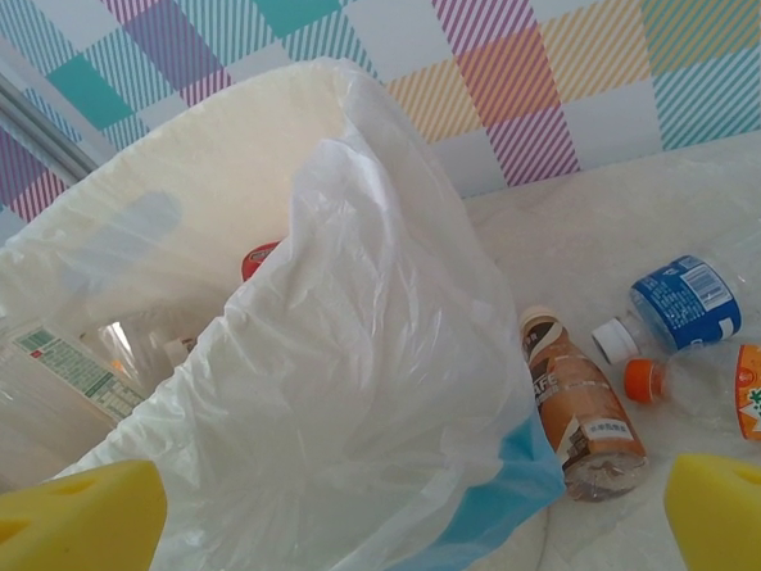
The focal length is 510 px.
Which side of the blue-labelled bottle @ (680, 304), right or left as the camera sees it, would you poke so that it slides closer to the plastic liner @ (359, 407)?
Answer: right
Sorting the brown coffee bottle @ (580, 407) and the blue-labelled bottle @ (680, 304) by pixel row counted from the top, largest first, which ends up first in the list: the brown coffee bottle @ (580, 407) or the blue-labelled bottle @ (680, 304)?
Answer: the brown coffee bottle
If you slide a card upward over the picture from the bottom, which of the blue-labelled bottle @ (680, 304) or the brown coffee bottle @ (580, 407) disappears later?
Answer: the blue-labelled bottle
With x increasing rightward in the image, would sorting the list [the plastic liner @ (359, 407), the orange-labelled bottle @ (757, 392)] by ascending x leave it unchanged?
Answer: yes
